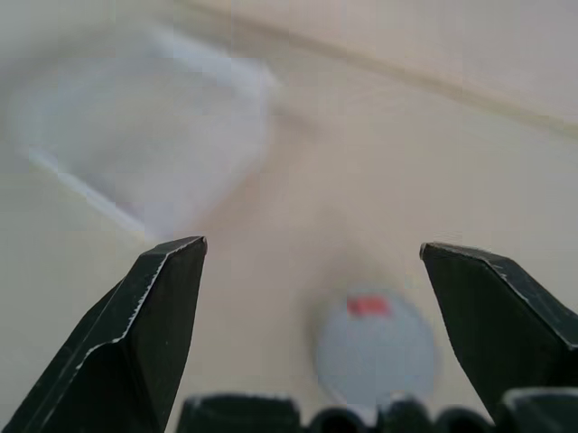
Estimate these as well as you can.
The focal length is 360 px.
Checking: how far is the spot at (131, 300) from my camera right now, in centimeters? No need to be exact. It's about 6 cm away.
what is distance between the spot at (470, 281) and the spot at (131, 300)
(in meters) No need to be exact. ~0.07 m
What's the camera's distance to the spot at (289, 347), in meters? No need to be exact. I'd say 0.15 m.
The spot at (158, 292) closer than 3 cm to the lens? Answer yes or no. no
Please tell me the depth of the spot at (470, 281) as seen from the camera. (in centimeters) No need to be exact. 8 cm or so.
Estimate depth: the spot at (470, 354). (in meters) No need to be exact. Looks like 0.08 m.
